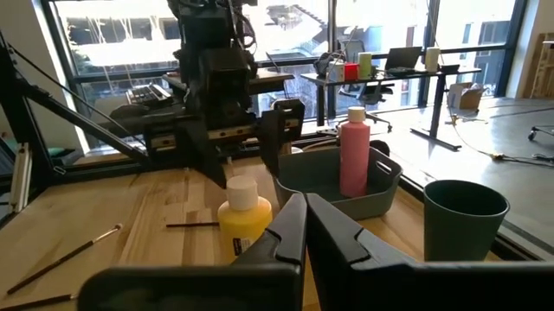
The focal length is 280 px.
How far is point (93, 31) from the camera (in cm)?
301.9
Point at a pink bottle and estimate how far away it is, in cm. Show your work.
Location: (355, 130)
Edge pixels: (340, 152), (367, 152)
Span in the image = 367 - 340 = 27 px
Physical span ≈ 4.7 cm
Depth = focal length * physical span / span in the image = 280 * 4.7 / 27 = 48.7 cm
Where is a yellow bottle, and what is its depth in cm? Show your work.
Location: (245, 216)
Edge pixels: (218, 221), (271, 215)
Span in the image = sqrt((271 - 218)^2 + (221 - 215)^2) = 53 px
Physical span ≈ 4.7 cm
Depth = focal length * physical span / span in the image = 280 * 4.7 / 53 = 24.8 cm
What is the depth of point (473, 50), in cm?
417.1
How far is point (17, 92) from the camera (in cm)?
55.8
